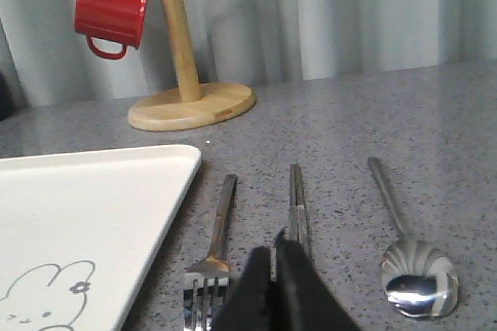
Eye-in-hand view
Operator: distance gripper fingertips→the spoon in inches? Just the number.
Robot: 6.2
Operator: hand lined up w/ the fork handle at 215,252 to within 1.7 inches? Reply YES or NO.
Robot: NO
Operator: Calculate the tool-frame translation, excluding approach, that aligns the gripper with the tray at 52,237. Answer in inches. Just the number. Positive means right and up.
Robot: (-6.0, -4.5)
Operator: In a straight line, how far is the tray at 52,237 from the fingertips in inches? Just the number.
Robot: 11.1
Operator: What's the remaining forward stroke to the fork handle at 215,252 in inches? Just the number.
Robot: 6.3
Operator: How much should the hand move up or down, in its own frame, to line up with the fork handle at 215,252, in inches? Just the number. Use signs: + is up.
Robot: -3.8
